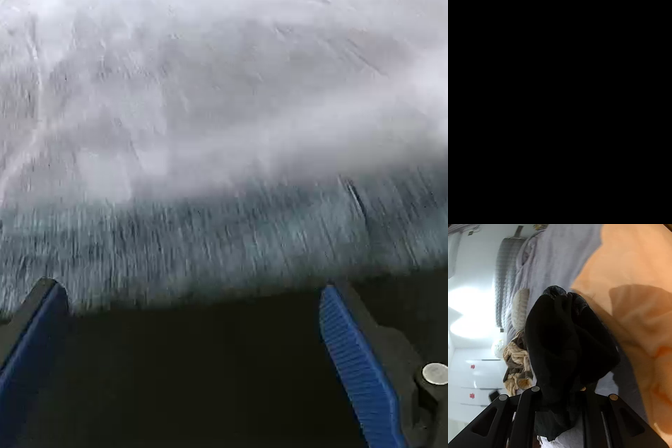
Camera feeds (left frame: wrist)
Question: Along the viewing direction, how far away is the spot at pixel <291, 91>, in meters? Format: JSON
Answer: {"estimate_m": 0.140}

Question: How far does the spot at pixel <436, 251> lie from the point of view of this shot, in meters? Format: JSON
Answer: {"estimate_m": 0.133}

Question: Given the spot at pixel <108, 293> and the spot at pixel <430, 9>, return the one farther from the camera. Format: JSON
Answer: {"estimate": "spot at pixel <430, 9>"}

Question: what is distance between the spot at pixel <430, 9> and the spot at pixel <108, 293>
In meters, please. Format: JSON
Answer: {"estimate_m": 0.165}

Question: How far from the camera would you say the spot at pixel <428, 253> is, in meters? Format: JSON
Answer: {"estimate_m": 0.133}

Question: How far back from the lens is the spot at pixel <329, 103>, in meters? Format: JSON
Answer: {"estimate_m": 0.141}

